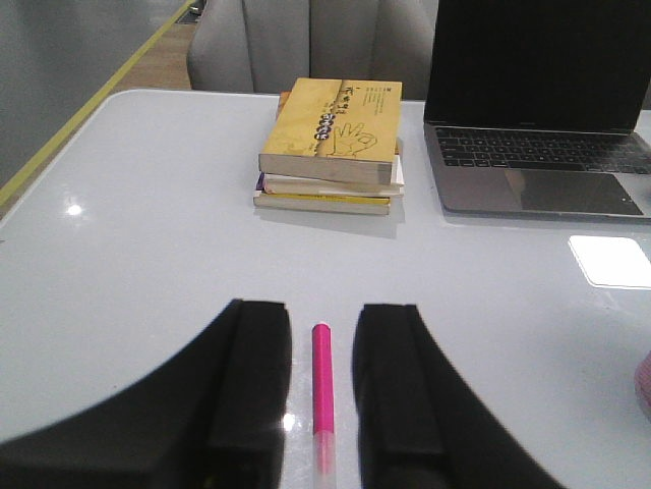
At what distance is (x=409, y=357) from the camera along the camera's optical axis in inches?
3.71

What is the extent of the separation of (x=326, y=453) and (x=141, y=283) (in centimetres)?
23.3

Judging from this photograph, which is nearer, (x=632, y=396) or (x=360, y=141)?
(x=632, y=396)

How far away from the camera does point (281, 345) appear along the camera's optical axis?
0.10m

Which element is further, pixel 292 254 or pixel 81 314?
pixel 292 254

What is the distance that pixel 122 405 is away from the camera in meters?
0.07

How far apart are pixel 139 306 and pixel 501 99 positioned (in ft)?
1.78

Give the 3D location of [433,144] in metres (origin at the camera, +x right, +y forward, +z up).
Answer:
(0.145, 0.673, 0.104)

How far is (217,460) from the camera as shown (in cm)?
7.3

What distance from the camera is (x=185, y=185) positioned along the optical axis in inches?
23.34

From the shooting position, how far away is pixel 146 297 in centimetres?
45.2

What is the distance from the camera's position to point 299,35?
1023 millimetres

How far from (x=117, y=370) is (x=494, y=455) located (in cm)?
38.1

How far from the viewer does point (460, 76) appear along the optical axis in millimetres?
688

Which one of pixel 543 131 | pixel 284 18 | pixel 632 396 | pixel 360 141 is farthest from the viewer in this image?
pixel 284 18

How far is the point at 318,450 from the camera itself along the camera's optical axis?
1.129 feet

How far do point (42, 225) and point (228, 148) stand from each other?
0.786ft

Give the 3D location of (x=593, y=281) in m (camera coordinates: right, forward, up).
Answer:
(0.258, 0.486, -0.058)

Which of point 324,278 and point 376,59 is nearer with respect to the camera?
point 324,278

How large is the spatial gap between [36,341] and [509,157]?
560 millimetres

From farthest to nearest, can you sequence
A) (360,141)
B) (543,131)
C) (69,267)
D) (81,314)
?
(543,131) > (360,141) > (69,267) > (81,314)

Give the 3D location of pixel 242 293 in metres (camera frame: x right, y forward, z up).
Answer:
(-0.077, 0.460, -0.066)
